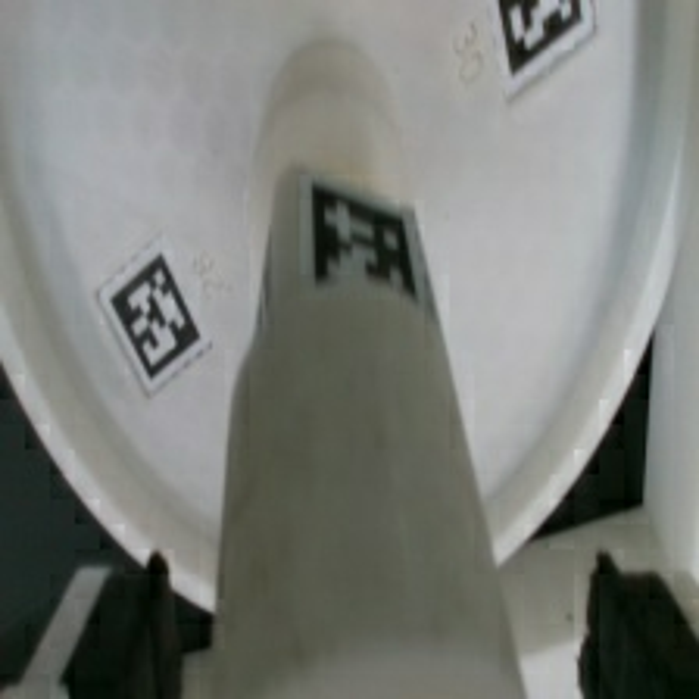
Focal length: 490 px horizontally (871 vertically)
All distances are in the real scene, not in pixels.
[request] Pixel (51, 525) is how far from pixel (444, 248)? Roughly is fine.
[reply] Around 16 cm, point to point.
[request] Can you estimate how far the disc located at (126, 188) is from the leg located at (360, 407)? Roughly is fine.
[reply] Straight line: 11 cm.
[request] how far is it pixel (45, 288) to pixel (581, 298)
Roughly is fine.
[reply] Approximately 17 cm.
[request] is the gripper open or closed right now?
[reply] it's open, with its dark fingers spread wide apart.
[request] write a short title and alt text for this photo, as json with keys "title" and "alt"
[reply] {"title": "wrist view of a tagged part over a white disc", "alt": "a grey tapered part with a black and white square marker in front of a round white disc with more markers, with dark gripper fingers at the bottom corners"}
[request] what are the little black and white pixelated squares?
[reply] printed fiducial marker tags
[request] Does the leg located at (360, 407) appear closer to the camera than the disc located at (126, 188) in this picture?
[reply] Yes.
